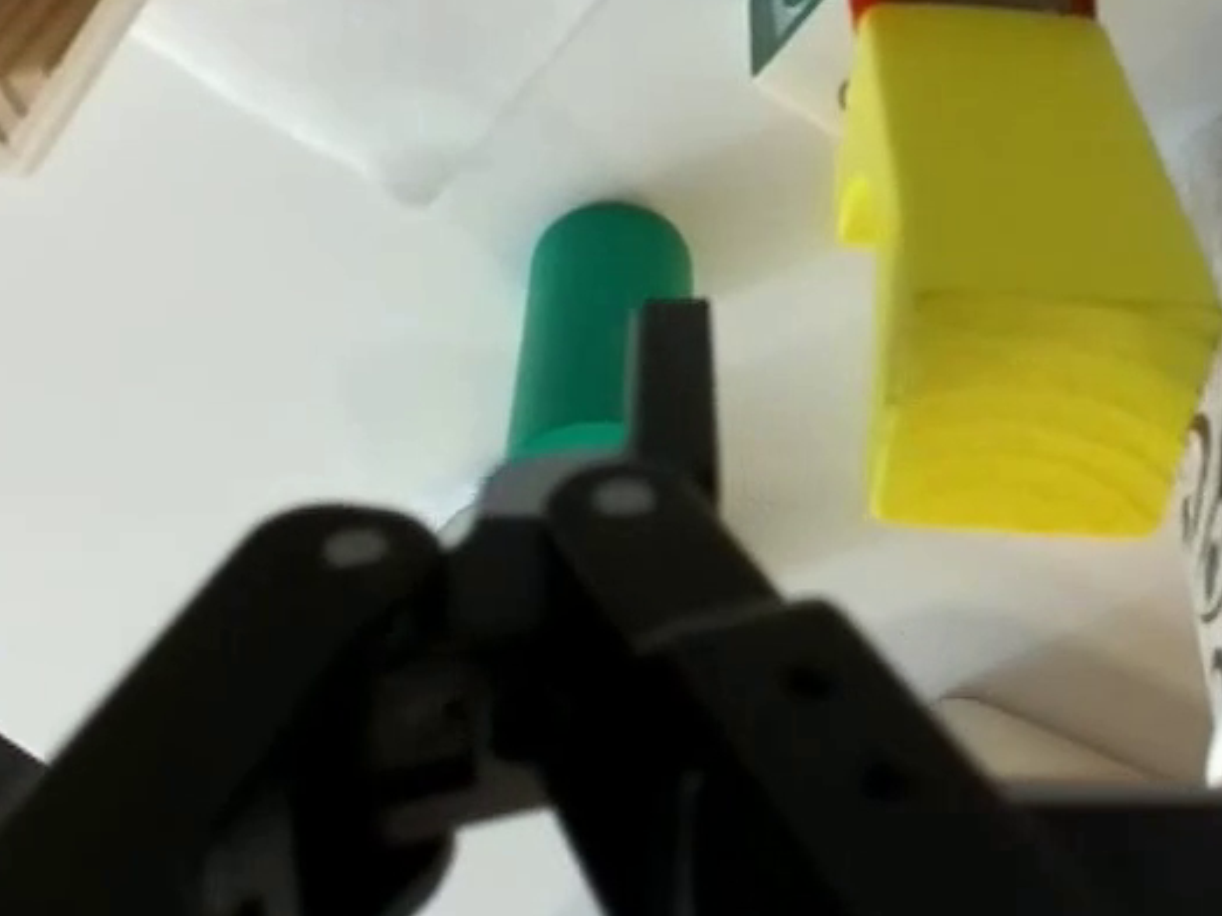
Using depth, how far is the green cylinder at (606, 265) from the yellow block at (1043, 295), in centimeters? 12.8 centimeters
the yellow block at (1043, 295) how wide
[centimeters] 3.1 centimeters
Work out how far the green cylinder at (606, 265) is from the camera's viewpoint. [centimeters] 28.1 centimeters
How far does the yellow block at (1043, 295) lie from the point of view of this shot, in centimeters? 16.1 centimeters
